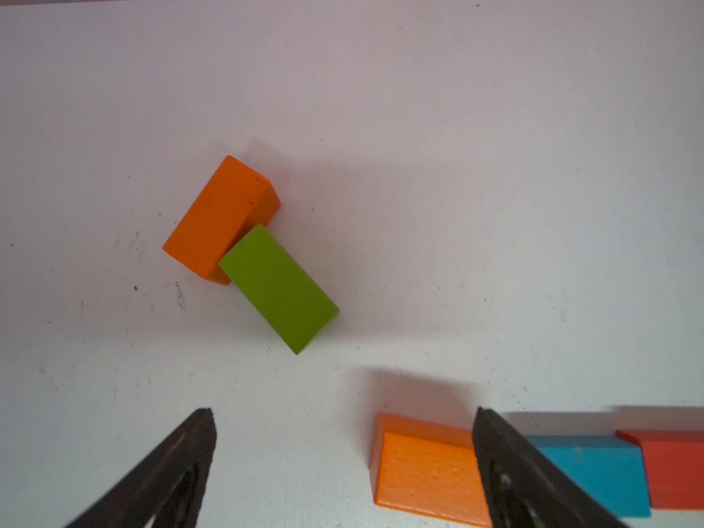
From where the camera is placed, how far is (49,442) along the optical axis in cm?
15.8

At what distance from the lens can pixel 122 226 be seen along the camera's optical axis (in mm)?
181

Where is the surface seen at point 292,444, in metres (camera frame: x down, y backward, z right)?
(0.093, -0.162, -0.033)

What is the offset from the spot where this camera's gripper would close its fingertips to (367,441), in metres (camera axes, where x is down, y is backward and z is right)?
(0.042, -0.068, 0.012)

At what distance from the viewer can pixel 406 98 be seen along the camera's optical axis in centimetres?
20.3

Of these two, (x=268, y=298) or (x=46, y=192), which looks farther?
(x=46, y=192)

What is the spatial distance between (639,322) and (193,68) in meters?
0.324

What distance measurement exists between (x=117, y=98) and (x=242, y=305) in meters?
0.164

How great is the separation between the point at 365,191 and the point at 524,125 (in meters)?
0.116

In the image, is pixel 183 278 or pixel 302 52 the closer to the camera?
pixel 183 278

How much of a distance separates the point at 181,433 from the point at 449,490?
4.65 inches

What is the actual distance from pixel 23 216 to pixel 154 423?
5.95 inches

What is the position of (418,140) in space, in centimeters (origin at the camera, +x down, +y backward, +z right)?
(-7.7, -19.7, 4.4)

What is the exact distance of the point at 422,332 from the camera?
0.574 feet

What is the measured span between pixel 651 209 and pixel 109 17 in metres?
0.393

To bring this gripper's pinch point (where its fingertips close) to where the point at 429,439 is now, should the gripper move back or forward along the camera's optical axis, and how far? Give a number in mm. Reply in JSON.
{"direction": "forward", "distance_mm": 44}

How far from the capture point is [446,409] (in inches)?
6.61

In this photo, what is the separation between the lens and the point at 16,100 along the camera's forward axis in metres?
0.194

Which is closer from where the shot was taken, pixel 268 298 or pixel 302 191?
pixel 268 298

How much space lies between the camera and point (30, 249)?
0.176 metres

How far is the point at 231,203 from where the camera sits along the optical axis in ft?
0.511

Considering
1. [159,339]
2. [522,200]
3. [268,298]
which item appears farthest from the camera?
[522,200]

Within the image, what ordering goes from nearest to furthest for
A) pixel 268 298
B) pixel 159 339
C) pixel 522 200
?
pixel 268 298 < pixel 159 339 < pixel 522 200

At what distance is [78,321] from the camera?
170 mm

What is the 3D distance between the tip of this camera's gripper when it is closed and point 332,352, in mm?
76

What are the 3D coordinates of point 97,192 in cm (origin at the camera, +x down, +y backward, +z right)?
(-4.4, -18.4, -16.5)

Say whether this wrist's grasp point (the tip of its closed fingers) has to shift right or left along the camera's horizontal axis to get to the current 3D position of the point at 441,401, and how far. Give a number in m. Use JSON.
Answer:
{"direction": "right", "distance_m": 0.053}
